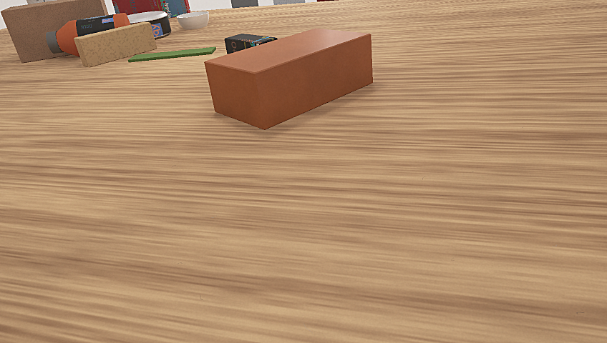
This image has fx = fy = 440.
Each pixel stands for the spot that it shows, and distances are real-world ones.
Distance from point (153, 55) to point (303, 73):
330 mm
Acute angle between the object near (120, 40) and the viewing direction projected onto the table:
48 deg
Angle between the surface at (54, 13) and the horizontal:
90 deg
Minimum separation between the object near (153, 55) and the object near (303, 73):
193 mm
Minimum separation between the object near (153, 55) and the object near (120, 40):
16 mm
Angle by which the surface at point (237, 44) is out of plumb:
1 deg
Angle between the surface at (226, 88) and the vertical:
0 deg
